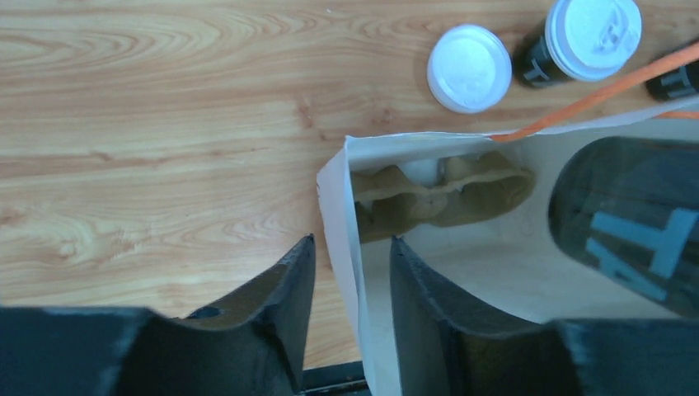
the white lid at pixel (469, 66) real width: 3.7 inches
measured depth of the white lid at pixel (469, 66): 15.5 inches
